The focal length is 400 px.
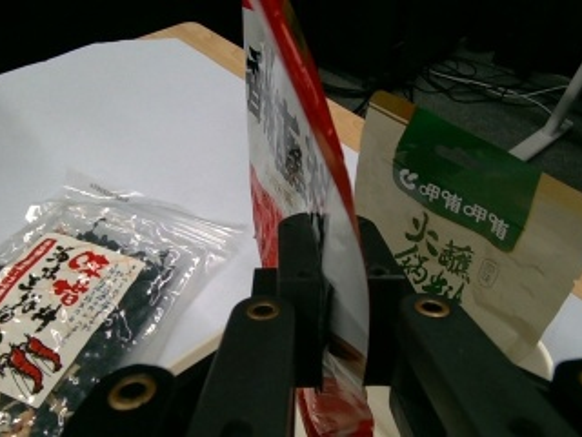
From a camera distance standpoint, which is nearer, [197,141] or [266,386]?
[266,386]

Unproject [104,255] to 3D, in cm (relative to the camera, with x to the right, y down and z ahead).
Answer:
(-15.2, 3.0, 32.1)

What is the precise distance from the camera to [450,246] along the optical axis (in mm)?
209

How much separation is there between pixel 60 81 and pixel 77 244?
32.4cm

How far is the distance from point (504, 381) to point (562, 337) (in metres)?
0.313

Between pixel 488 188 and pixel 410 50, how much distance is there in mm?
1652

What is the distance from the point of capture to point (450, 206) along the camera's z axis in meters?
0.197

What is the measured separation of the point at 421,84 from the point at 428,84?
1.32 inches

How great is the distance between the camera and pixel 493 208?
0.177m

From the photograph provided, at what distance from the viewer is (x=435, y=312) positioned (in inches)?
2.85

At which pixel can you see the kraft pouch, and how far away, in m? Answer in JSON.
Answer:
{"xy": [477, 226], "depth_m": 0.189}

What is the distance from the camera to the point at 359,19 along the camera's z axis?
154.0cm

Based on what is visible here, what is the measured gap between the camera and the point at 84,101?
505 millimetres

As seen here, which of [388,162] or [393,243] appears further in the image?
[393,243]

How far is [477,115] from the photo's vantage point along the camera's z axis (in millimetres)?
1660

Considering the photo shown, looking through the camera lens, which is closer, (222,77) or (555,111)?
(222,77)

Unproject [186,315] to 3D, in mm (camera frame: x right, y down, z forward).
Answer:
(-81, 76, 307)

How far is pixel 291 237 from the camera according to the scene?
94 millimetres
